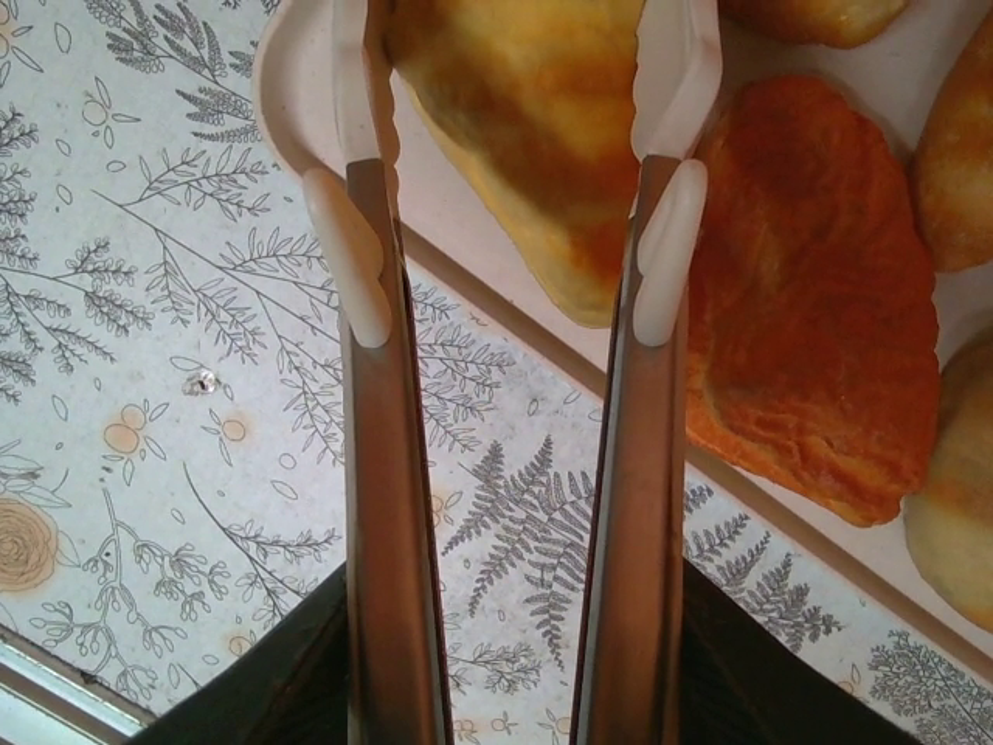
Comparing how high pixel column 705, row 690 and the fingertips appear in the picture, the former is lower.
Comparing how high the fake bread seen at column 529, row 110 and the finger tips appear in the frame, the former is higher.
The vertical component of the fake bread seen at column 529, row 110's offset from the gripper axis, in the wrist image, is 6 centimeters up.
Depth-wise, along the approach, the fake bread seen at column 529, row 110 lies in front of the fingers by 8 centimeters.
